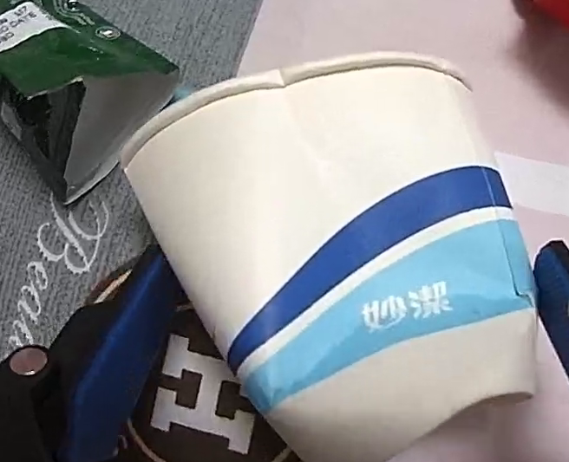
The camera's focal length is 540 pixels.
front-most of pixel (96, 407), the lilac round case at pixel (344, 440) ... Lilac round case not found
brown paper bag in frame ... No
viewer distance to the round brown logo ... 5.3 inches
depth reading for pixel (292, 2) ... 6.4 inches
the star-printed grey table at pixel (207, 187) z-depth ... Not found
which farther pixel (285, 320) or pixel (173, 7) ... Pixel (173, 7)
